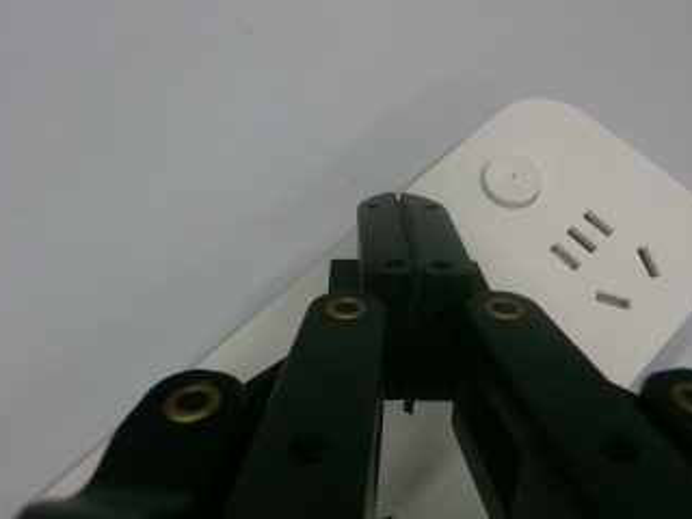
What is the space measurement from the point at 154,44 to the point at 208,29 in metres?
0.021

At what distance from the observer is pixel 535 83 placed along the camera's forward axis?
0.168 meters

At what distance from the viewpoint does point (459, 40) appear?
0.178 meters

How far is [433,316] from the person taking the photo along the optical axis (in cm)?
8.3

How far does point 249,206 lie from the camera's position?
0.154 m

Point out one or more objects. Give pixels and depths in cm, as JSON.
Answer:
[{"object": "round button", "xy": [511, 180], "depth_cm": 11.7}]

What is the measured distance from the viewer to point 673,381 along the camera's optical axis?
2.42 inches

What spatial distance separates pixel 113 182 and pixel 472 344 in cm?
13.7

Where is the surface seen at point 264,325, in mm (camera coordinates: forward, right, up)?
(108, -18, -15)

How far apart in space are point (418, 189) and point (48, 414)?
11.9cm

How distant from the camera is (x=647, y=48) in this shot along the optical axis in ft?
0.564

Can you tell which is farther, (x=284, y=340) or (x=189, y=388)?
(x=284, y=340)

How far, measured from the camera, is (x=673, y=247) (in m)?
0.110

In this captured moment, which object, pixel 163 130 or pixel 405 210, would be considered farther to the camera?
pixel 163 130

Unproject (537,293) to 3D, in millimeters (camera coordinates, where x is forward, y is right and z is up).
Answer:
(107, 45, -8)

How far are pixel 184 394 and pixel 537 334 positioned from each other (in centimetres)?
5.1

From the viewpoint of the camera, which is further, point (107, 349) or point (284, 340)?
point (107, 349)

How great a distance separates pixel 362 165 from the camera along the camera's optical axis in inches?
6.23
